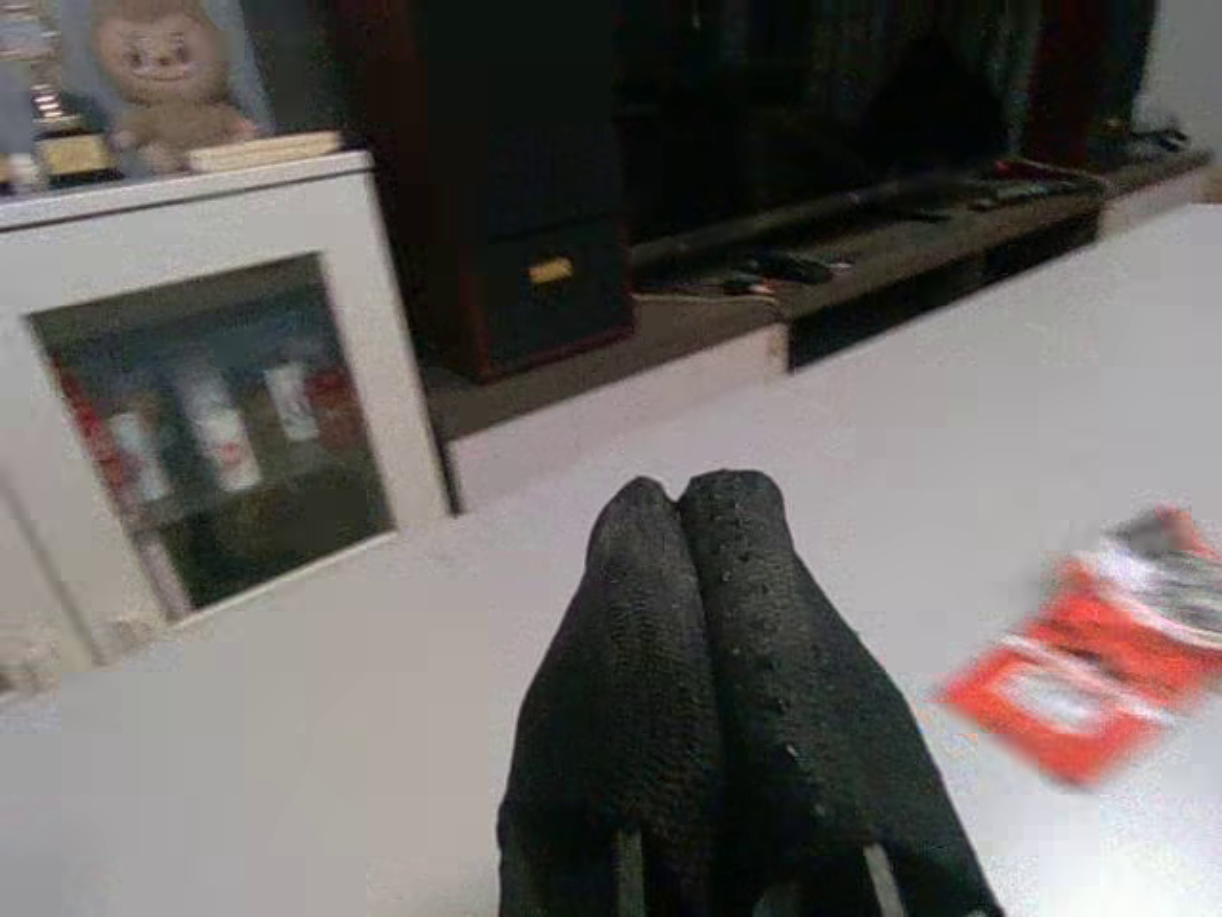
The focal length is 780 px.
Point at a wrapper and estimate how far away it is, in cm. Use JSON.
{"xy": [1098, 652], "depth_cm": 25.6}
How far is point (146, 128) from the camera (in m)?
0.84
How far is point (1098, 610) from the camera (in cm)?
26.7
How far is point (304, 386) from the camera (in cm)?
82.2
